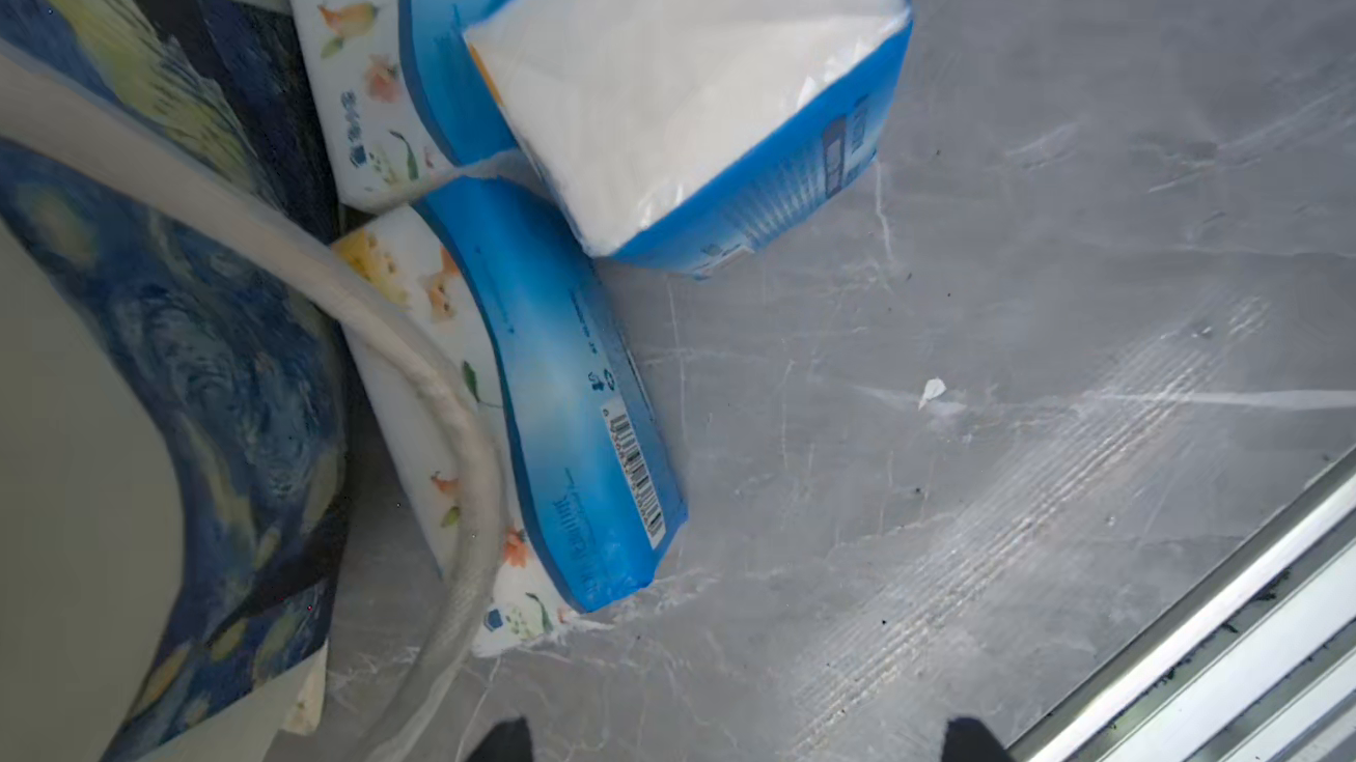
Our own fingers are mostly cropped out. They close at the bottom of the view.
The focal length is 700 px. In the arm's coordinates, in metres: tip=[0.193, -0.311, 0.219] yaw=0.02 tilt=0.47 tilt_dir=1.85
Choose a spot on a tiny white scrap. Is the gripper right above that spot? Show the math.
Tiny white scrap: at (931, 394)
Spot straight below the gripper: (805, 486)
Error right in the image ≈ 0.051 m
Error up in the image ≈ 0.036 m
Image right, in the arm's axes = (cos(yaw), sin(yaw)) = (cos(0.02), sin(0.02)) = (1.000, 0.020)
Image up, in the arm's axes = (-sin(yaw), cos(yaw)) = (-0.020, 1.000)
Move = error right × image right + error up × image up = 0.051 × (1.000, 0.020) + 0.036 × (-0.020, 1.000) = (0.050, 0.037) m
Goal = tip + move = (0.193, -0.311) + (0.050, 0.037) = (0.243, -0.274) m
Length of the move = √(0.050² + 0.037²) = 0.062 m
Lined up (within 0.02 m)? 0.062 ≥ 0.02, so no
